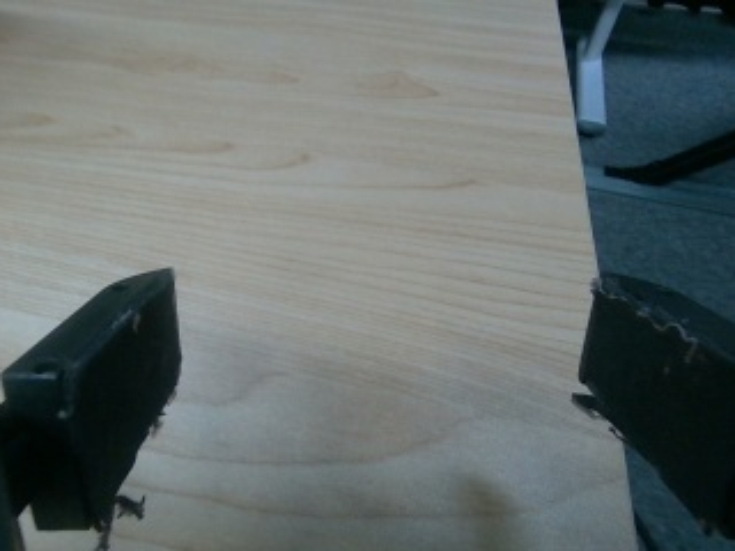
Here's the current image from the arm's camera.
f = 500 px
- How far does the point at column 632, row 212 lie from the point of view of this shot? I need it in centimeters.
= 112.6
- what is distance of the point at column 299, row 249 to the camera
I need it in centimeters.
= 16.6
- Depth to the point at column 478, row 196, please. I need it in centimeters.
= 19.0
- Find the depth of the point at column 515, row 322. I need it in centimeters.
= 15.3
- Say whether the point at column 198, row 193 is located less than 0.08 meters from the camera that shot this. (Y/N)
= N
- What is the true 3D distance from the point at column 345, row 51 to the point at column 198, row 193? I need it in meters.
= 0.127
